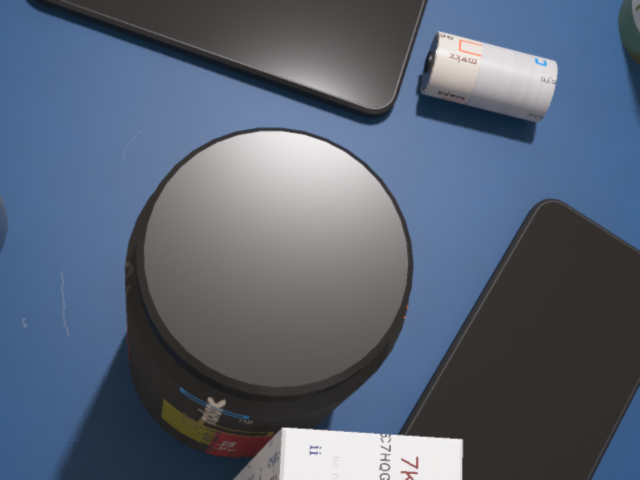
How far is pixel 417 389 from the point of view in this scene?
0.436 metres

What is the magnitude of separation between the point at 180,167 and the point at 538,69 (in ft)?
0.660

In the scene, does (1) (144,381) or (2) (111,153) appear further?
(2) (111,153)

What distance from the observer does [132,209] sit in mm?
440

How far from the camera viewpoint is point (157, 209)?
0.301 metres

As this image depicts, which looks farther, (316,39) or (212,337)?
(316,39)

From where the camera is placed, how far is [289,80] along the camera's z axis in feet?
1.497

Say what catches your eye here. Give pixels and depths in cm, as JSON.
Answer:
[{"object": "battery", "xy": [489, 77], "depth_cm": 45.2}]

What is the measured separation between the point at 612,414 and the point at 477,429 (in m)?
0.054

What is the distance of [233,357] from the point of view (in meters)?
0.293

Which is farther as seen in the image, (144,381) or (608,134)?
(608,134)

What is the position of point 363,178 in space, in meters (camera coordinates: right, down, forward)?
(0.012, -0.017, 0.312)

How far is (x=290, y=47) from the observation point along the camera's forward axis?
46.0cm

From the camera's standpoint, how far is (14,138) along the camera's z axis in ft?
1.445

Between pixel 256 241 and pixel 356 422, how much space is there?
147 mm

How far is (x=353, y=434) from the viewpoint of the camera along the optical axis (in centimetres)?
24.8

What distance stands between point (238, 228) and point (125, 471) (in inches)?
5.80

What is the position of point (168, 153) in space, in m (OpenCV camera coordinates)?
(-0.060, -0.034, 0.448)
